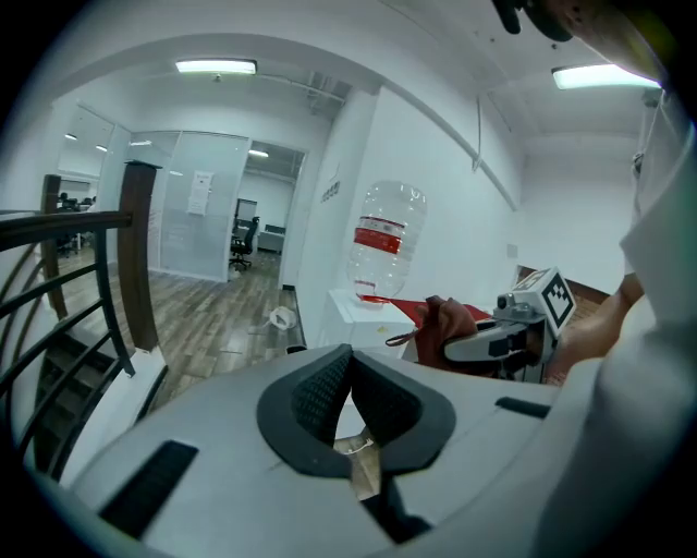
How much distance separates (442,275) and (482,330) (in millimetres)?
1143

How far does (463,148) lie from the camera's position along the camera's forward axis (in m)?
0.993

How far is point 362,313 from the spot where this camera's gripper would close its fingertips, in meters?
0.475

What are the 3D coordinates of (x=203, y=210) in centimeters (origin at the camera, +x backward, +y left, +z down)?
(-194.4, 222.8, -97.7)

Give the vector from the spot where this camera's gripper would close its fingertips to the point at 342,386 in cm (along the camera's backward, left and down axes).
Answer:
(1.8, 1.2, 1.7)

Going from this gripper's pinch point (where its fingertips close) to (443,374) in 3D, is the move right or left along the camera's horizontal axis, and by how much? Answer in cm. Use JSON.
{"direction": "right", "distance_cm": 3.9}

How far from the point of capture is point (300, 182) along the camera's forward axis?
7.729ft

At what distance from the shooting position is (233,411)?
40 mm

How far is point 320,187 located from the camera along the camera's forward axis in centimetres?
187.5

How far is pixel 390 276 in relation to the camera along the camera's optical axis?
21.35 inches

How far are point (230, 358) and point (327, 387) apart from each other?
4.941 ft

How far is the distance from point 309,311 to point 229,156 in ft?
8.669

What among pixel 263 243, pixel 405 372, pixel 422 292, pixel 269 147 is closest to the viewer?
pixel 405 372

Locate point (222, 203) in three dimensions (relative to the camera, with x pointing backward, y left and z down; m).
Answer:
(-2.049, 1.929, -1.096)

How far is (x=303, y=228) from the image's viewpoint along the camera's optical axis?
2520 mm

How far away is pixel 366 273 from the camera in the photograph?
0.566 meters

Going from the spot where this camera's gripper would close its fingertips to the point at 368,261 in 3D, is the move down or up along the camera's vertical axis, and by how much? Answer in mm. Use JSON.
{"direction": "up", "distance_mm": 100}

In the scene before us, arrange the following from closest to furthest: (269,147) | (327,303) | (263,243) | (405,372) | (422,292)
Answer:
(405,372), (327,303), (422,292), (269,147), (263,243)

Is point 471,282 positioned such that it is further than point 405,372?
Yes

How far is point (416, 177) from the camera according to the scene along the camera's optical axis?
919mm

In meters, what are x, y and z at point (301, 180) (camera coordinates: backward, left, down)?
(-2.352, 0.749, -1.497)

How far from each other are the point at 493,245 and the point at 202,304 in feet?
10.881

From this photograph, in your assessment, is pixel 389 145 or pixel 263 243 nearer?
pixel 389 145

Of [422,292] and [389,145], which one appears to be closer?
[389,145]

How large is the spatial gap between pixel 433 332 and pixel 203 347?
167.5cm

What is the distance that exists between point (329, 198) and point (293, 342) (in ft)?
4.604

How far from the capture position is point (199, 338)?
3.668 feet
